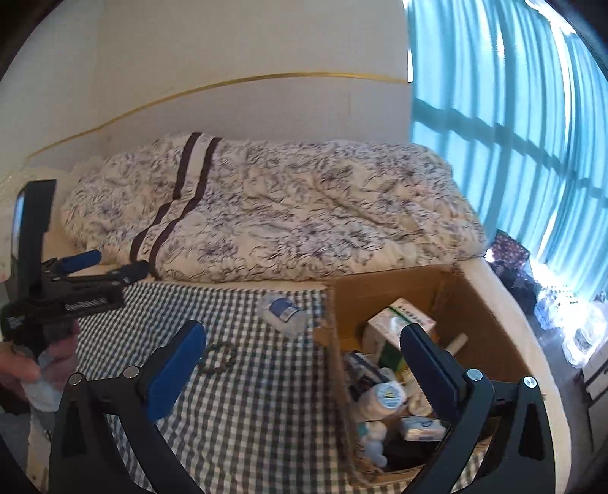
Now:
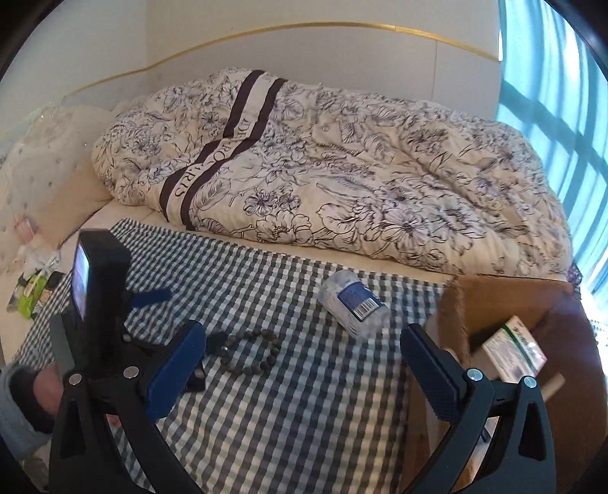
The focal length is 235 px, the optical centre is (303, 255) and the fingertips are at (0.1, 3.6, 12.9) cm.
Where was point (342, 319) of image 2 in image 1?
[277, 326]
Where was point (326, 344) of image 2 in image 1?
[269, 344]
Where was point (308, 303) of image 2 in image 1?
[252, 319]
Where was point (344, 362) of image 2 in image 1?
[282, 354]
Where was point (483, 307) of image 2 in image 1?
[362, 297]
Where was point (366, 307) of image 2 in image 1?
[288, 313]
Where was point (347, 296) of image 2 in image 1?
[274, 308]
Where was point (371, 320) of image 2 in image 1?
[298, 323]
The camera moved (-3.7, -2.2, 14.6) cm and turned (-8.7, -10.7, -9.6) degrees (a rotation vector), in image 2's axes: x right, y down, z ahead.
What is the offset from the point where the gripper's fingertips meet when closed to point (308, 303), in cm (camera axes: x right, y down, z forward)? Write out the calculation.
In image 1: (252, 319)
Lens distortion: too large to triangulate
Depth ≈ 34.4 cm
Right of the camera = (x - centre x) · depth / focal length = (308 - 303) · 34.4 / 235 = 0.7 cm
Down from the camera = (y - centre y) · depth / focal length = (303 - 255) · 34.4 / 235 = 7.0 cm
From the fingertips = (right, down, depth) - fingertips = (0.7, 7.0, 34.4) - (0.1, 3.6, 12.9) = (0.6, 3.4, 21.5) cm
Between the fingers? no
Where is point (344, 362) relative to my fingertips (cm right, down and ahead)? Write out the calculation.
In image 1: (282, 354)
Lens distortion: small
With the camera's turn undone = (282, 354) rotated by (8.7, 10.7, 9.6) degrees = (313, 313)
Parallax in y = 313 - 362 = -49 px
Pixels from centre = 313 - 255 = 58 px
Depth = (focal length · move down - pixels from centre · move ahead) / parallax = (235 · (-2.2) - 58 · 14.6) / (-49) = (-517 - 846.8) / (-49) = -1363.8 / (-49) = 27.8 cm
Right of the camera ≈ 5.2 cm
Down from the camera ≈ 13.8 cm
From the fingertips = (right, down, depth) - fingertips = (5.2, 13.8, 27.8) - (0.1, 3.6, 12.9) = (5.1, 10.2, 14.9) cm
Between the fingers? no
